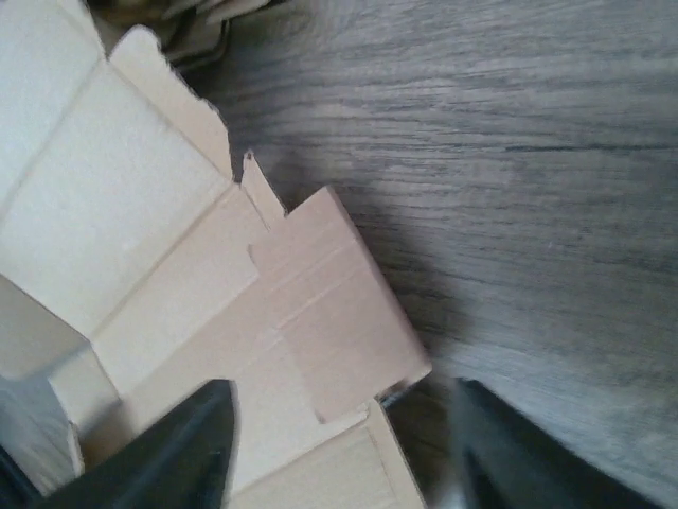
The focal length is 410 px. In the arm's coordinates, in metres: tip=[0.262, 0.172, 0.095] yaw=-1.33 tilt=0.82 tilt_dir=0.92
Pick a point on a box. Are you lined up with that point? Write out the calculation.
Box: pixel (163, 269)
Going straight down, the gripper lands at: (435, 377)
Gap right in the picture ≈ -0.180 m
Gap up in the picture ≈ 0.051 m
Picture right, in the arm's axes = (cos(yaw), sin(yaw)) = (cos(-1.33), sin(-1.33)) = (0.238, -0.971)
Picture up, in the arm's axes = (-sin(yaw), cos(yaw)) = (0.971, 0.238)
Move = gap right · picture right + gap up · picture up = -0.180 · (0.238, -0.971) + 0.051 · (0.971, 0.238) = (0.007, 0.187) m
New position = tip + move = (0.262, 0.172) + (0.007, 0.187) = (0.269, 0.359) m
Distance to move = √(0.007² + 0.187²) = 0.187 m
Lined up (within 0.02 m)? 0.187 ≥ 0.02, so no
